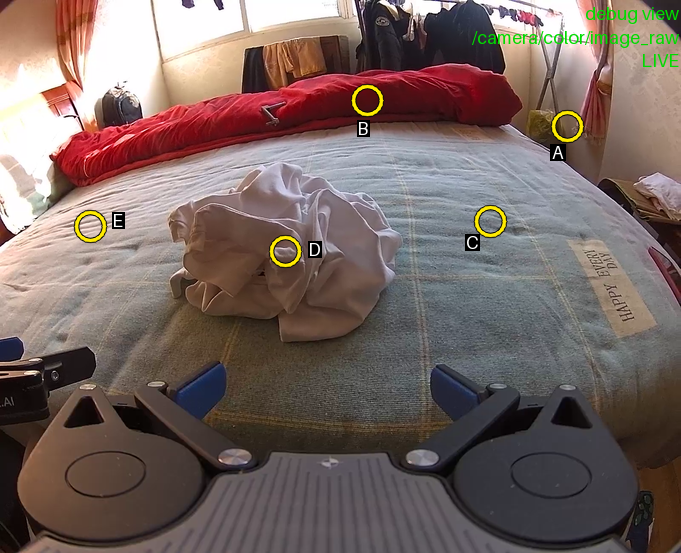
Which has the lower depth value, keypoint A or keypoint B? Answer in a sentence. That would be keypoint B.
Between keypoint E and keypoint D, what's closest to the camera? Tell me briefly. Keypoint D.
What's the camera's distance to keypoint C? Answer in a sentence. Its depth is about 36.5 centimeters.
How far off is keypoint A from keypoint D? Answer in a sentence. I get 244.0 centimeters.
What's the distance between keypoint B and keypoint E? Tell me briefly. Estimated: 79.5 centimeters.
